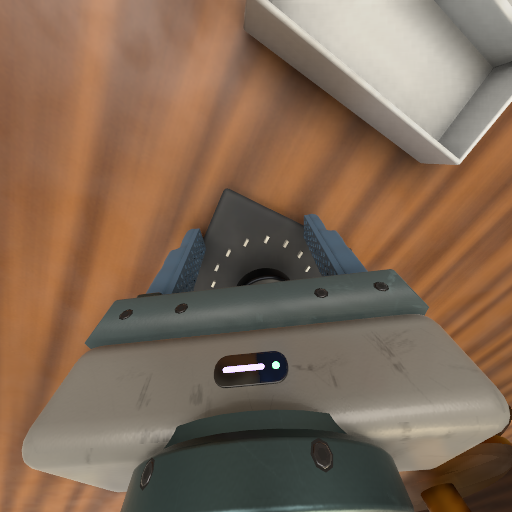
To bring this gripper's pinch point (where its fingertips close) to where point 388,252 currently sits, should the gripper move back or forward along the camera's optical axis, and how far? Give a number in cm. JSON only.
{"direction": "forward", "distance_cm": 3.7}

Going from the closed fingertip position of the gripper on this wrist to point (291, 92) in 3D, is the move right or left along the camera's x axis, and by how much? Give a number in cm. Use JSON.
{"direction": "right", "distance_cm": 2.6}

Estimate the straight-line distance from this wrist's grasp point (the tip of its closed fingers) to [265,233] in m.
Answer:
0.013

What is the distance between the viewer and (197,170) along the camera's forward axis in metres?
0.149

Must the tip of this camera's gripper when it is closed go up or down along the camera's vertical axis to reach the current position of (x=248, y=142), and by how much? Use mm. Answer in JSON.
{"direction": "up", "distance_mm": 63}

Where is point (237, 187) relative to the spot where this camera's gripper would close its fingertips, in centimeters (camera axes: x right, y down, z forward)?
(-1.2, -3.5, -0.5)

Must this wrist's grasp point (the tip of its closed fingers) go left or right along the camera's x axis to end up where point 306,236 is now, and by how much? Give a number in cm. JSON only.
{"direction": "right", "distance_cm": 4.1}

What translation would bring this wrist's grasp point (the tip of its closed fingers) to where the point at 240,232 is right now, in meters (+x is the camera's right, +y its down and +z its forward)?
(-0.010, -0.001, 0.004)

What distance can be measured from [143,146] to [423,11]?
0.192 m

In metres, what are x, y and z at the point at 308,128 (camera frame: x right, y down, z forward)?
(0.038, -0.092, 0.144)

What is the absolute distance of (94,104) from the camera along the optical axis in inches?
4.97

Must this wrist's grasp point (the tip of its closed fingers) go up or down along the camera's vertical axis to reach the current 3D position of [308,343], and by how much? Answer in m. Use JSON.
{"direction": "down", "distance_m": 0.043}

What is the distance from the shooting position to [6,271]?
0.552ft

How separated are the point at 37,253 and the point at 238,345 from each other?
0.205 meters

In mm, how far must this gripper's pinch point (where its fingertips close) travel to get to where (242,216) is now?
15

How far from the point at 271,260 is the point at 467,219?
7.58 inches

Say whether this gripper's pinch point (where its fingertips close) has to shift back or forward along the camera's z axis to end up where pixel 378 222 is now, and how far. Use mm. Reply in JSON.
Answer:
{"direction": "forward", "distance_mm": 21}

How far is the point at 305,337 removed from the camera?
0.187 feet

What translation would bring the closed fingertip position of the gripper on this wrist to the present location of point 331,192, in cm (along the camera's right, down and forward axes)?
(6.5, -3.4, 0.4)

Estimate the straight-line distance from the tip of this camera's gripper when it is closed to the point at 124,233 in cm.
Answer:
10.5
